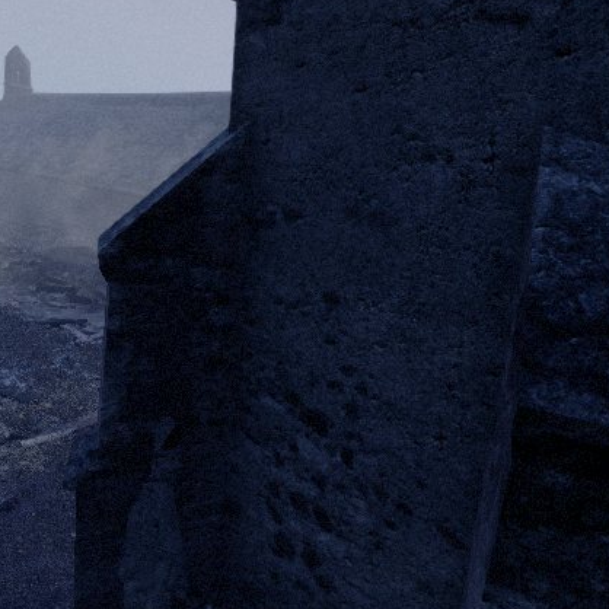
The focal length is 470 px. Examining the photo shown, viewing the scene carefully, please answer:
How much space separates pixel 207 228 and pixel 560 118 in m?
2.59

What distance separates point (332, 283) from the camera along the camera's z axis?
3.42 m

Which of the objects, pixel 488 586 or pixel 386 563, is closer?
pixel 488 586

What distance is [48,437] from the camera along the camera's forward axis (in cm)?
799

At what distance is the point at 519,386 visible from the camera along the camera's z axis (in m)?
1.68

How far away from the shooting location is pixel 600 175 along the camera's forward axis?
209 cm

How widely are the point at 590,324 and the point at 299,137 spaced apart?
2432 mm

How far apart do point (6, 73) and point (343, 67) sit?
176 feet

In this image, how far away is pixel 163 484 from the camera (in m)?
4.28

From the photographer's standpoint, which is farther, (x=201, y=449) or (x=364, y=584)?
(x=201, y=449)

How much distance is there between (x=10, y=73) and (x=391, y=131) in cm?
5344

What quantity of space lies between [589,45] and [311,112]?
180 centimetres

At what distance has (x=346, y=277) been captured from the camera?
3338 millimetres

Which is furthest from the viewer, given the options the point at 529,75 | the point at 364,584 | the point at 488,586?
the point at 364,584

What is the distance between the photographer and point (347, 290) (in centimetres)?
335

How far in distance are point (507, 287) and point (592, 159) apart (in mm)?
800

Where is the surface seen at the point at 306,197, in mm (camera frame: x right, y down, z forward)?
(30, -806, 3463)

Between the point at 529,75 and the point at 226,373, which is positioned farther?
the point at 226,373

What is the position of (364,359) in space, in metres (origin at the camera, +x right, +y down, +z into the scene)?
(0.45, 0.39, 3.33)

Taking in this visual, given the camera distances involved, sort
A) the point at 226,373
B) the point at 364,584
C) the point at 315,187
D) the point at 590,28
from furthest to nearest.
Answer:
the point at 226,373 > the point at 364,584 > the point at 315,187 > the point at 590,28

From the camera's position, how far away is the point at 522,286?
2.10m

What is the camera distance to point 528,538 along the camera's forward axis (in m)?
1.81

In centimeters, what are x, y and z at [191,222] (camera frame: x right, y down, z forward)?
(-86, -65, 370)
